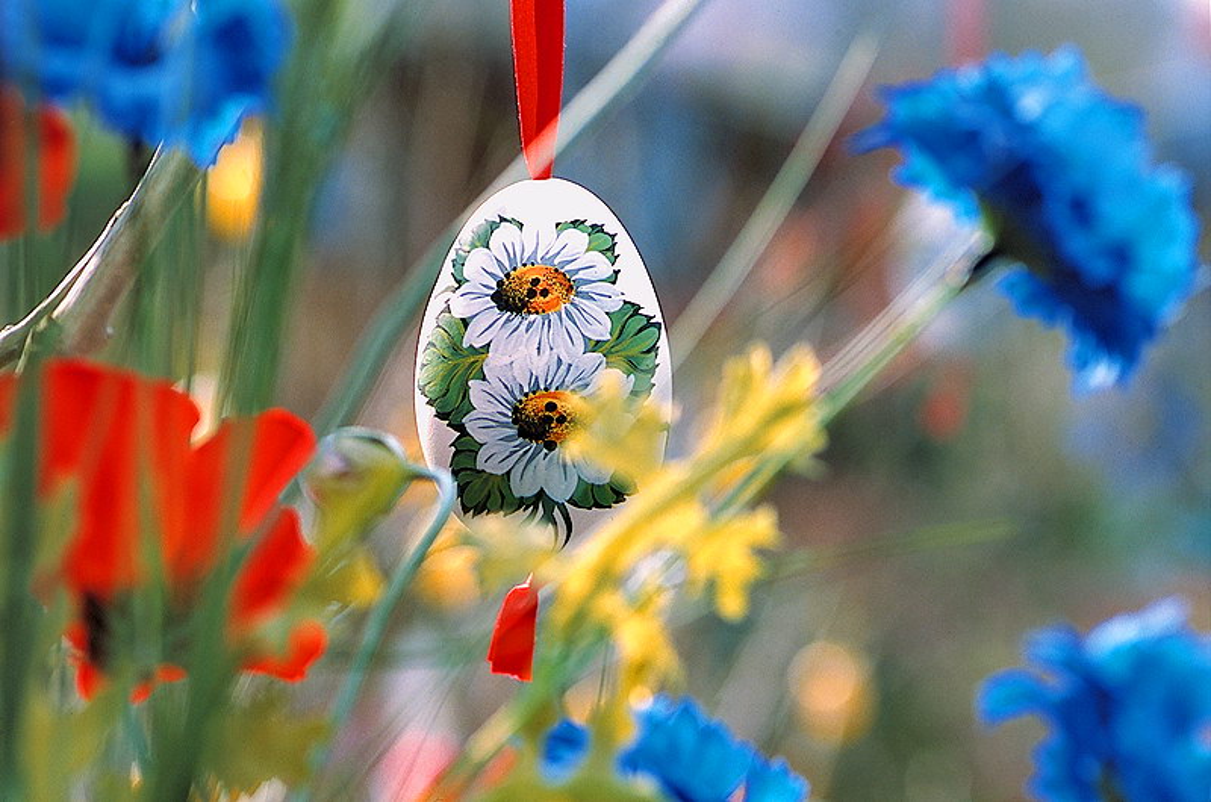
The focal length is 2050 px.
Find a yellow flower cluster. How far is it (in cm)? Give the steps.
Pixel: (681, 516)
Edge pixels: (606, 716), (796, 350)
Size in the image = sqrt((796 - 606)^2 + (716 - 350)^2) = 412 px
True size ≈ 6.4 cm
Distance from the camera = focal length * true size / size in the image = 2050 * 6.4 / 412 = 31.8 cm
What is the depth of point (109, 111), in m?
0.326
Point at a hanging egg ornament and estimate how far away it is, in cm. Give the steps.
Pixel: (535, 351)
Edge pixels: (510, 512), (562, 179)
Size in the image = sqrt((562 - 510)^2 + (512 - 179)^2) = 337 px
True size ≈ 5.5 cm
Distance from the camera = focal length * true size / size in the image = 2050 * 5.5 / 337 = 33.5 cm
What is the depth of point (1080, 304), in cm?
41.2
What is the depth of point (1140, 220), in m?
0.399
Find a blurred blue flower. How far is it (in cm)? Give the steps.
Pixel: (681, 757)
Edge pixels: (548, 736), (806, 781)
Size in the image = sqrt((806 - 548)^2 + (781 - 736)^2) = 262 px
True size ≈ 4.2 cm
Distance from the camera = focal length * true size / size in the image = 2050 * 4.2 / 262 = 32.9 cm
